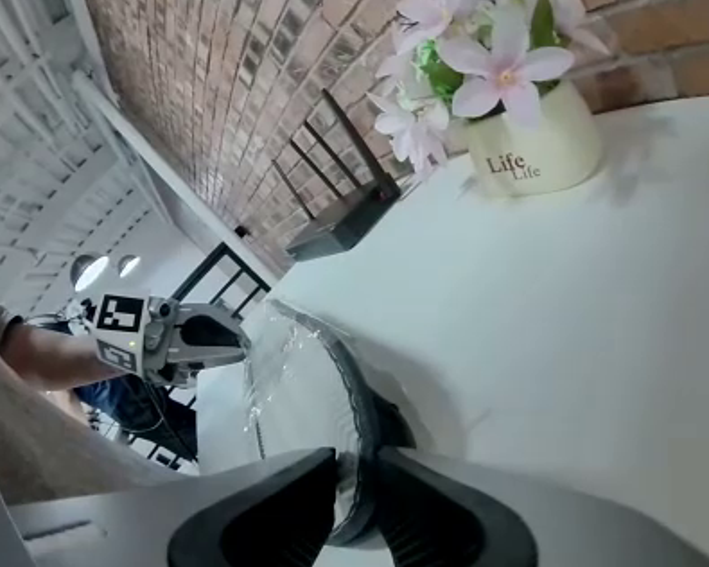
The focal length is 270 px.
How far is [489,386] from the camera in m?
0.127

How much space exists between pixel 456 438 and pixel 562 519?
0.061m

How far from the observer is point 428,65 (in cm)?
17.4

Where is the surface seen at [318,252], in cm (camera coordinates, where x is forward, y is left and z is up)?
(51.6, 6.9, 6.1)

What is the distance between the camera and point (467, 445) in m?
0.110

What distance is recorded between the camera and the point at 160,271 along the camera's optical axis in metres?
4.103

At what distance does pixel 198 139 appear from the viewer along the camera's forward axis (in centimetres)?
113.6

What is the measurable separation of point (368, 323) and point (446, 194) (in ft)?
0.746

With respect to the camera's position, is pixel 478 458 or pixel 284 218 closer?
pixel 478 458

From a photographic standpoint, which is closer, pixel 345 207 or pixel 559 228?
pixel 559 228

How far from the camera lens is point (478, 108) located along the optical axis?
0.135 meters

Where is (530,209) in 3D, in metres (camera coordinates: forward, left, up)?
(0.213, -0.155, 0.069)

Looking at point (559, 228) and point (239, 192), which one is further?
point (239, 192)

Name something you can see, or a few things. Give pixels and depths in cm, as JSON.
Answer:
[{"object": "cream pot", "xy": [533, 153], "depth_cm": 18.9}]

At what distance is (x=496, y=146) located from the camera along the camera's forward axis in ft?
0.691

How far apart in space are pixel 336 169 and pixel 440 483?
2.486ft

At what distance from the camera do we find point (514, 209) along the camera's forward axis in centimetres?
22.8

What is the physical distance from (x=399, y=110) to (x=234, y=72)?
720 millimetres
